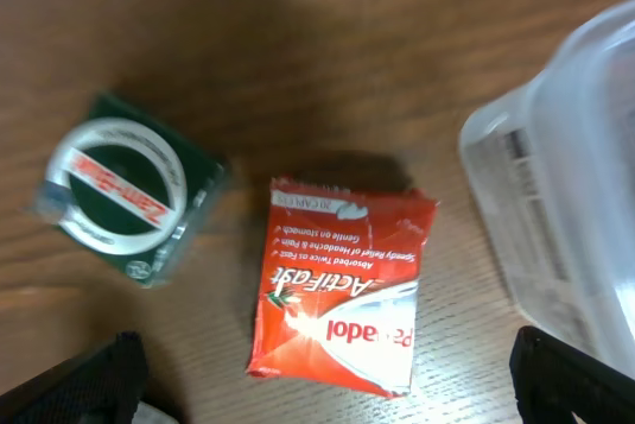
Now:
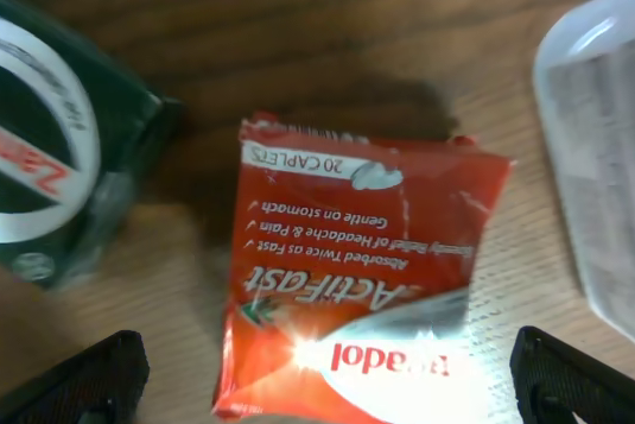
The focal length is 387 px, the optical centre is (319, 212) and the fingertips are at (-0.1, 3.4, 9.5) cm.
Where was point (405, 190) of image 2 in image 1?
[369, 219]
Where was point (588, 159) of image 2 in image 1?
[492, 201]
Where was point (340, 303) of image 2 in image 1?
[332, 292]
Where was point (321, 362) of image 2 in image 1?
[319, 334]
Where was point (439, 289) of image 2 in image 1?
[394, 282]
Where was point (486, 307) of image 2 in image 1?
[442, 310]
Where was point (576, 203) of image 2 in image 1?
[495, 233]
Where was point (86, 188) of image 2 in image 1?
[176, 220]
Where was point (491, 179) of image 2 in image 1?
[425, 213]
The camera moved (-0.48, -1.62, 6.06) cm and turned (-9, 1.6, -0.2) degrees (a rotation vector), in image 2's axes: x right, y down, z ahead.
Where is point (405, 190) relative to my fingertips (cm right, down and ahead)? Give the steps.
Match in image 1: (369, 219)
Lens distortion: small
With the camera's turn undone = (369, 219) rotated by (9, -1.6, 0.2) degrees = (359, 158)
Shift in x = 359 − 405 = -46 px
Pixels from centre = 359 − 319 = 40 px
Depth = (focal length × move right − pixels from centre × move ahead) ÷ shift = (387 × (-0.48) − 40 × 6.06) ÷ (-46) = (-185.76 − 242.4) ÷ (-46) = -428.16 ÷ (-46) = 9.3 cm
Right of the camera = (x − centre x) × depth ÷ focal length = (405 − 319) × 9.3 ÷ 387 = 2.1 cm
Down from the camera = (y − centre y) × depth ÷ focal length = (190 − 212) × 9.3 ÷ 387 = -0.5 cm
From the fingertips = (right, down, depth) − fingertips = (2.1, -0.5, 9.3) − (-0.1, 3.4, 9.5) = (2.2, -3.9, -0.2) cm
If I closed now, would that point be between the fingertips? no
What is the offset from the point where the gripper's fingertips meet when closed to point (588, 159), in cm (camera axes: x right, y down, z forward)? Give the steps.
Match in image 1: (492, 201)
Lens distortion: small
With the camera's turn undone = (492, 201) rotated by (9, -1.6, 0.2) degrees = (482, 140)
Shift in x = 482 − 588 = -106 px
Pixels from centre = 482 − 319 = 163 px
Depth = (focal length × move right − pixels from centre × move ahead) ÷ shift = (387 × (-0.48) − 163 × 6.06) ÷ (-106) = (-185.76 − 987.78) ÷ (-106) = -1173.54 ÷ (-106) = 11.1 cm
Right of the camera = (x − centre x) × depth ÷ focal length = (588 − 319) × 11.1 ÷ 387 = 7.7 cm
Down from the camera = (y − centre y) × depth ÷ focal length = (159 − 212) × 11.1 ÷ 387 = -1.5 cm
From the fingertips = (right, down, depth) − fingertips = (7.7, -1.5, 11.1) − (-0.1, 3.4, 9.5) = (7.8, -4.9, 1.6) cm
If I closed now, would that point be between the fingertips? no
